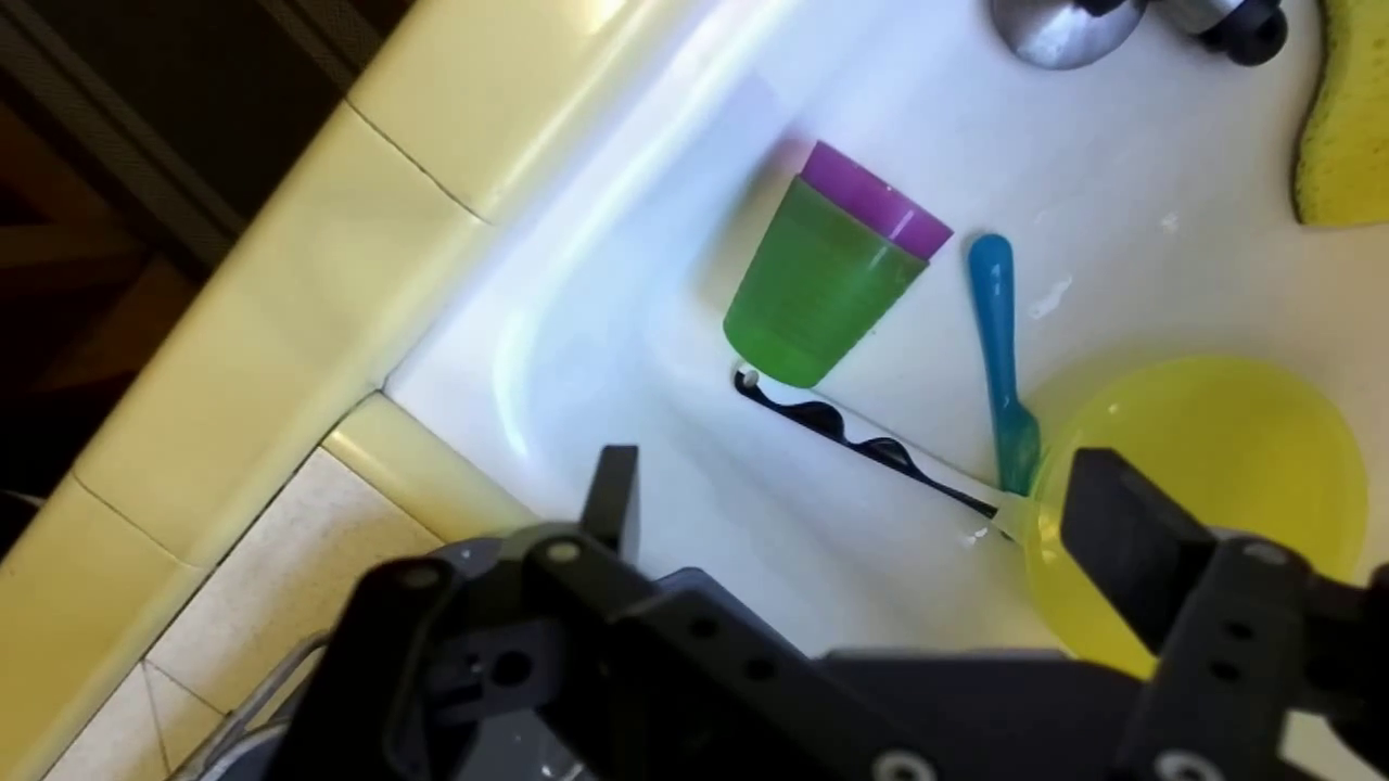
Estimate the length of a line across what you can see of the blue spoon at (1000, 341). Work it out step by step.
Real size ≈ 14.8 cm
Edge pixels: (985, 233), (1023, 494)
Size in the image = √((1023 - 985)² + (494 - 233)²) = 264 px
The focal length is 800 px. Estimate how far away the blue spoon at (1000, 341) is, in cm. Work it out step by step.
Depth = focal length × real size / size in the image = 800 × 14.8 / 264 = 44.8 cm
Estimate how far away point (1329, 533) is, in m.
0.43
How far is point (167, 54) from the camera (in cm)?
110.8
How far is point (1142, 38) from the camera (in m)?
0.39
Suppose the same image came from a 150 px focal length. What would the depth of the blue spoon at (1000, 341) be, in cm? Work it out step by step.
Depth = focal length × real size / size in the image = 150 × 14.8 / 264 = 8.4 cm
